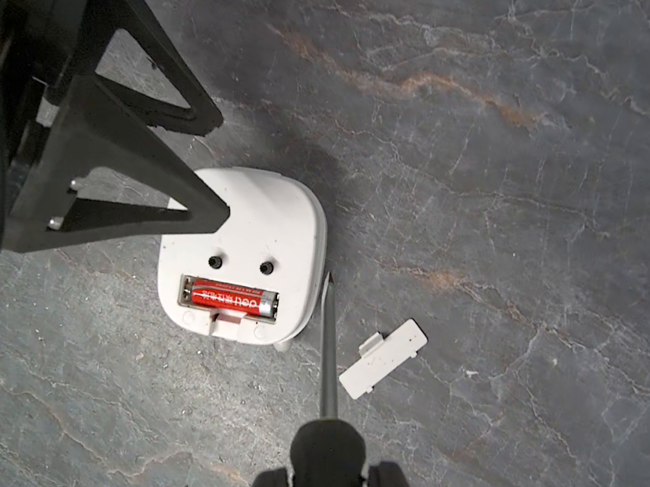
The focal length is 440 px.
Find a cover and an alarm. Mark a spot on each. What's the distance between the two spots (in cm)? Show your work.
Cover: at (383, 358), depth ≈ 26.8 cm
Alarm: at (276, 216), depth ≈ 23.7 cm
Gap in the image plane ≈ 10.0 cm
Depth gap = 26.8 - 23.7 = 3.1 cm
Distance = √(gap in the image plane² + depth gap²) = √(10.0² + 3.1²) = 10.5 cm
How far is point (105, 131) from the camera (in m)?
0.14
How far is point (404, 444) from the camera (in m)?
0.27
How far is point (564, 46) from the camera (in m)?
0.25
